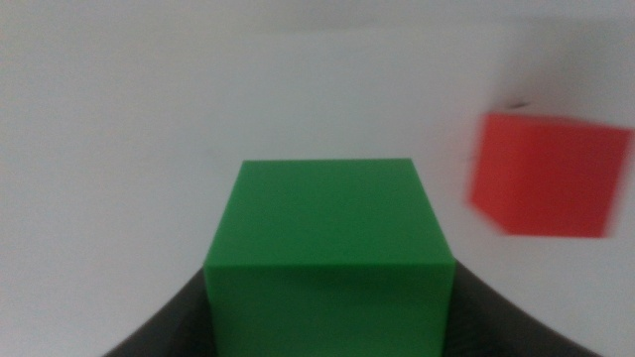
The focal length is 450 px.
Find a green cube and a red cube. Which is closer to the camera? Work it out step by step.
Green cube: at (327, 252), depth ≈ 10.5 cm
Red cube: at (548, 176), depth ≈ 17.9 cm
Compare the depths: 10.5 < 17.9
Answer: green cube
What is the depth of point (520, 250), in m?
0.252
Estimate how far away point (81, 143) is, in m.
0.231
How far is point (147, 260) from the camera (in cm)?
24.7
